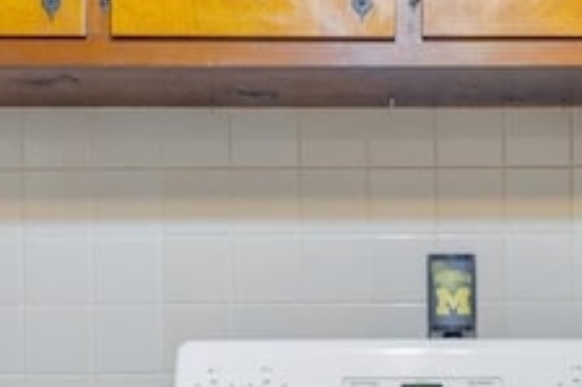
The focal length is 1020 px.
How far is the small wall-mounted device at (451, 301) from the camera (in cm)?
170.8
